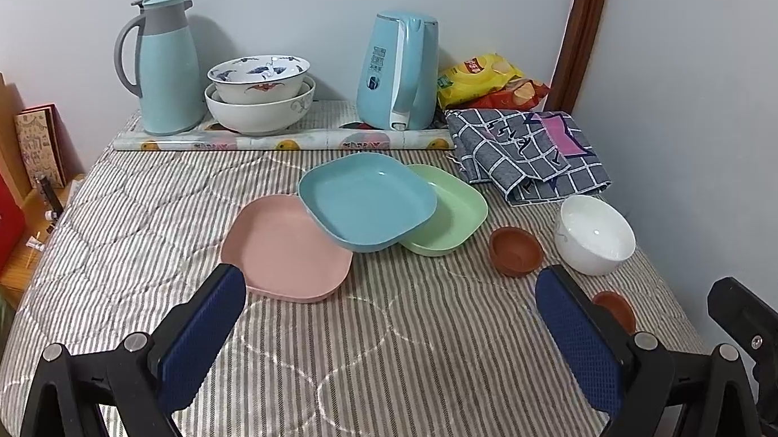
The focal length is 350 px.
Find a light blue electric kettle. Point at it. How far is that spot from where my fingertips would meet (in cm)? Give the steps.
Where the fingertips would meet: at (391, 259), depth ≈ 13.1 cm
Light blue electric kettle: at (398, 72), depth ≈ 54.2 cm
Ahead = object depth − fingertip depth = 54.2 − 13.1 = 41.1 cm
Right of the fingertips ≈ 1.0 cm
Down from the fingertips ≈ -18.8 cm
Total distance = √(ahead² + right² + down²) = √(41.1² + 1.0² + (-18.8)²) = 45.2 cm
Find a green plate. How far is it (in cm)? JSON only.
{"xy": [451, 213], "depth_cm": 46.7}
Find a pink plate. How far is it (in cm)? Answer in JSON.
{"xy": [284, 256], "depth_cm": 37.3}
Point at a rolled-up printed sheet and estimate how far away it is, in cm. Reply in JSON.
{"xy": [284, 143], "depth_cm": 52.9}
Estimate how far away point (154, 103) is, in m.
0.49
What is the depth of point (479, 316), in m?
0.34
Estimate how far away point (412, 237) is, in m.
0.42
